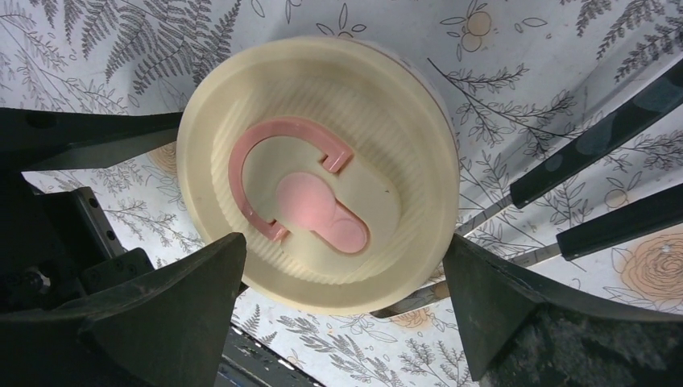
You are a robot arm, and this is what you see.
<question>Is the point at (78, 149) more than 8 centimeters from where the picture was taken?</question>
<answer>yes</answer>
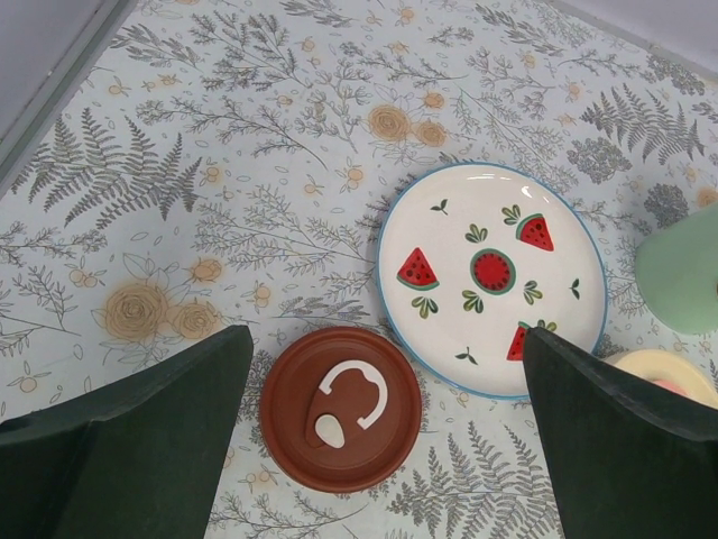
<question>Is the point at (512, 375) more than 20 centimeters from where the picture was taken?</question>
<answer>yes</answer>
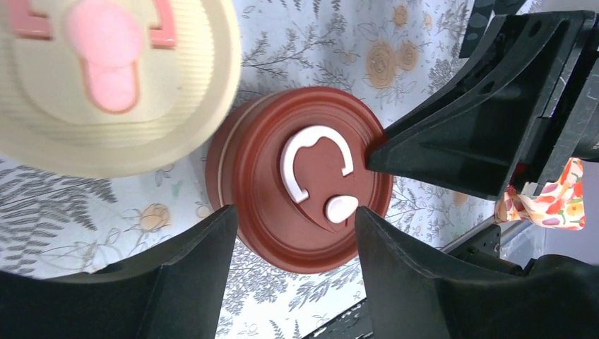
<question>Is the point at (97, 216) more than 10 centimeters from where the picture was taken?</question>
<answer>yes</answer>
